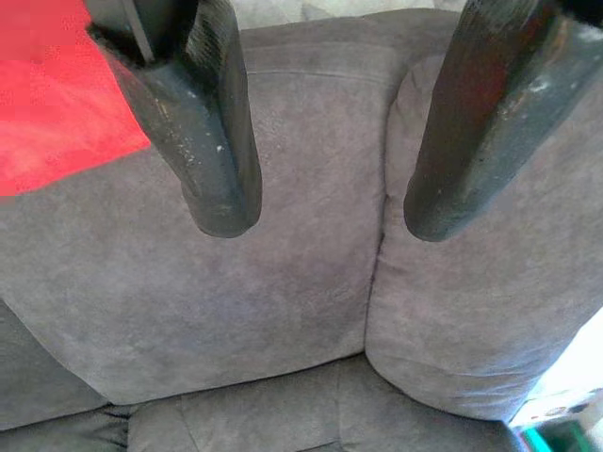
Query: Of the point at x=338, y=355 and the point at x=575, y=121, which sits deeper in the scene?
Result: The point at x=338, y=355 is the farther one.
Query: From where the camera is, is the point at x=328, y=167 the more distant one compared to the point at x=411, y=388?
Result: No.
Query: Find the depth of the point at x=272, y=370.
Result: 24.8 inches.
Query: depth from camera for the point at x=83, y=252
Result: It's 15.8 inches away.
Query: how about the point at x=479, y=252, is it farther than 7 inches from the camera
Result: Yes.
